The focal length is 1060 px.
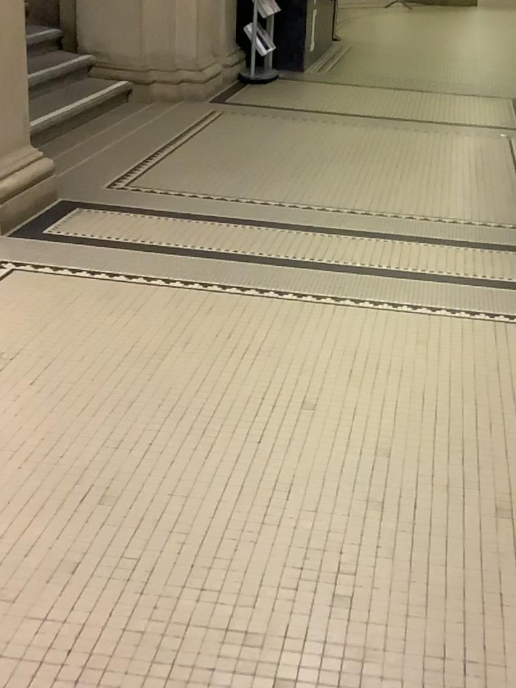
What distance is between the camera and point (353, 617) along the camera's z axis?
238 cm

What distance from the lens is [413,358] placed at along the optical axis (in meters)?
3.77

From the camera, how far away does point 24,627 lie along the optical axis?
2.31 m

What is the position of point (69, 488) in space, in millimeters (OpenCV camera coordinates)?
(-499, 382, 2861)

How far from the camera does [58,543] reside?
8.60 feet

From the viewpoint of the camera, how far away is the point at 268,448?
312 cm

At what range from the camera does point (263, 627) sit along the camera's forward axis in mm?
2338

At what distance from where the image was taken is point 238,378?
3.56 m

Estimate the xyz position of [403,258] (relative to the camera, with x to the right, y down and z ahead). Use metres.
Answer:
(0.67, -0.39, 4.82)

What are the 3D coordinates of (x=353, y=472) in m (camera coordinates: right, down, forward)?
(0.27, 0.37, 3.00)

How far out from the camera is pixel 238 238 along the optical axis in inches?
196

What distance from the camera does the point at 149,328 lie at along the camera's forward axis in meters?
3.93
